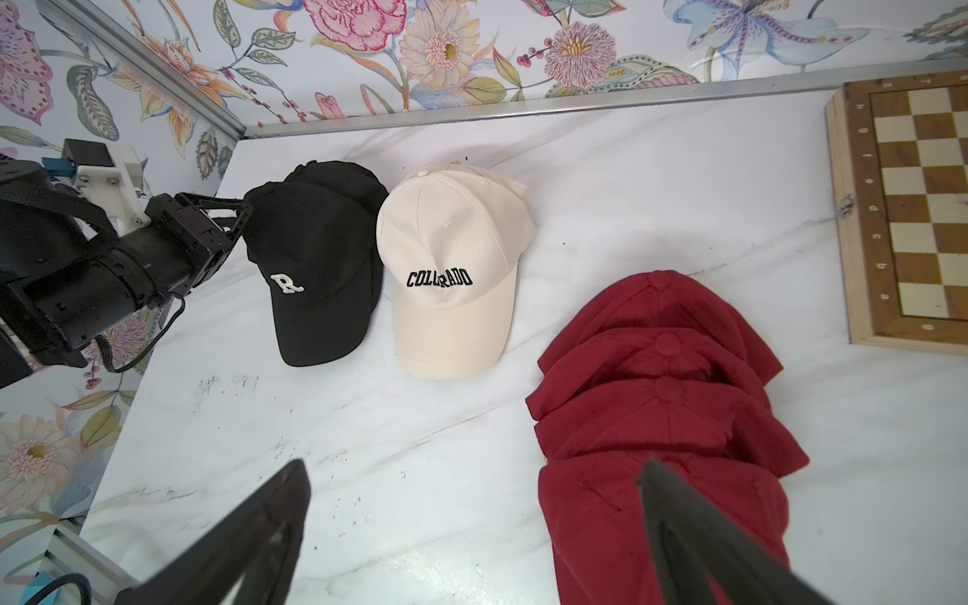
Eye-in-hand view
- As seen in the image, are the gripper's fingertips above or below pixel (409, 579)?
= above
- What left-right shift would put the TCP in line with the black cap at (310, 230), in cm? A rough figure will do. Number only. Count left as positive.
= 20
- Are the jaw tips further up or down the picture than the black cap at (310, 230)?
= down
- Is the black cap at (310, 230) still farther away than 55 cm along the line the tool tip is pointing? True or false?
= false
